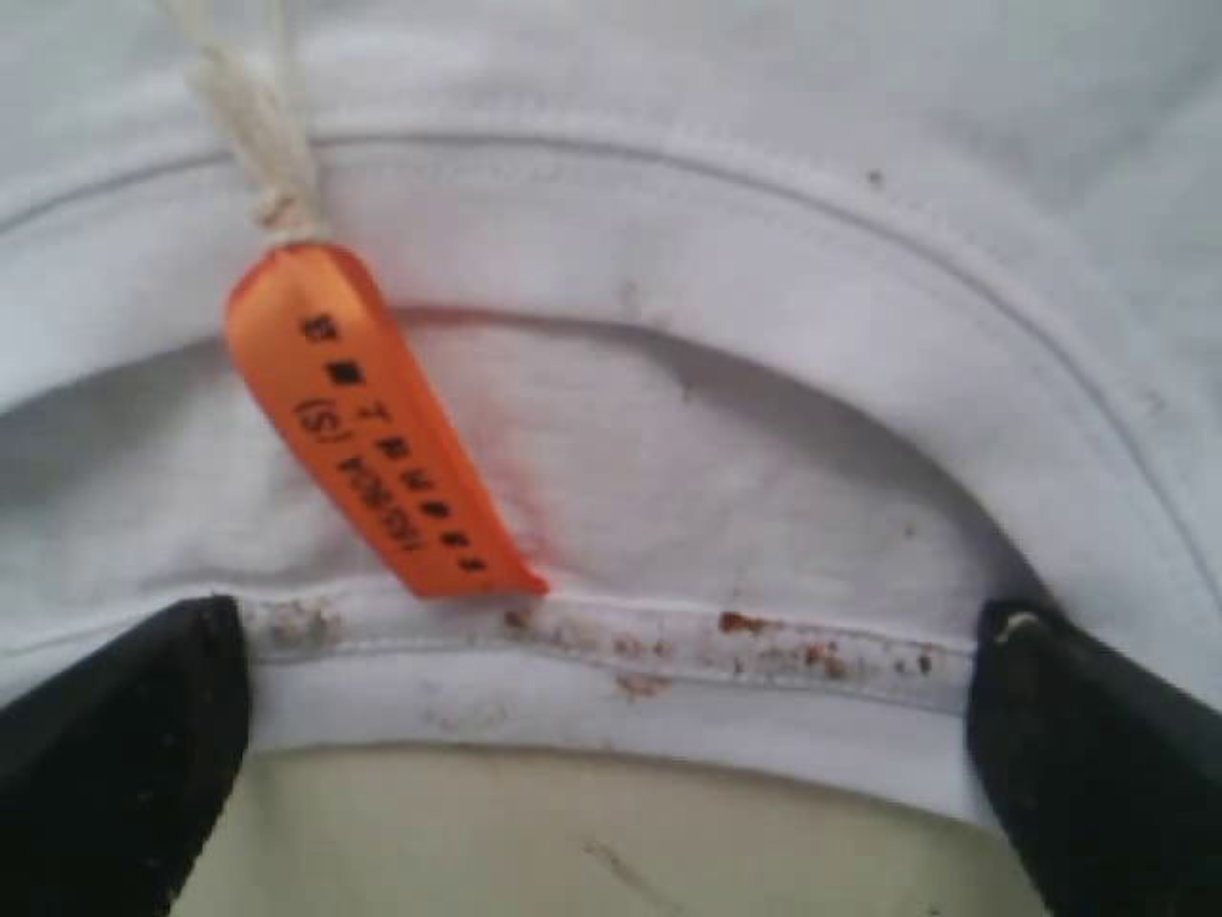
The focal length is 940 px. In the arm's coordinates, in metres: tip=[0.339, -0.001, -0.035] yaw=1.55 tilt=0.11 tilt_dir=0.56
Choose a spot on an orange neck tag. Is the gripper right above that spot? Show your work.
Orange neck tag: pixel (373, 430)
Going straight down, the gripper lands at: (620, 667)
Offset right in the image: about -0.025 m
Offset up in the image: about 0.041 m
Image right, in the arm's axes = (cos(yaw), sin(yaw)) = (cos(1.55), sin(1.55)) = (0.021, 1.000)
Image up, in the arm's axes = (-sin(yaw), cos(yaw)) = (-1.000, 0.021)
Move = offset right * image right + offset up * image up = -0.025 * (0.021, 1.000) + 0.041 * (-1.000, 0.021) = (-0.042, -0.024) m
New position = tip + move = (0.339, -0.001) + (-0.042, -0.024) = (0.297, -0.025) m
Length of the move = sqrt((-0.042)^2 + (-0.024)^2) = 0.048 m
Lined up (within 0.02 m)? 0.048 >= 0.02, so no
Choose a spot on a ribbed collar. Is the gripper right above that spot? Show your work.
Ribbed collar: pixel (764, 251)
Going straight down, the gripper lands at: (620, 667)
Offset right in the image: about 0.012 m
Offset up in the image: about 0.056 m
Image right, in the arm's axes = (cos(yaw), sin(yaw)) = (cos(1.55), sin(1.55)) = (0.021, 1.000)
Image up, in the arm's axes = (-sin(yaw), cos(yaw)) = (-1.000, 0.021)
Move = offset right * image right + offset up * image up = 0.012 * (0.021, 1.000) + 0.056 * (-1.000, 0.021) = (-0.056, 0.013) m
New position = tip + move = (0.339, -0.001) + (-0.056, 0.013) = (0.283, 0.012) m
Length of the move = sqrt((-0.056)^2 + 0.013^2) = 0.057 m
Lined up (within 0.02 m)? 0.057 >= 0.02, so no
